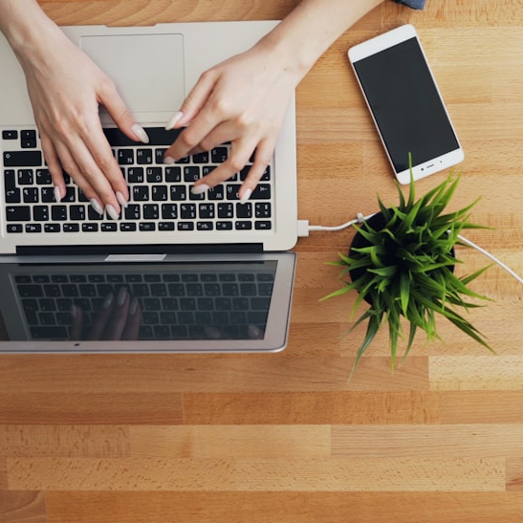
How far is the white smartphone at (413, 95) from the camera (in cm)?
85.2
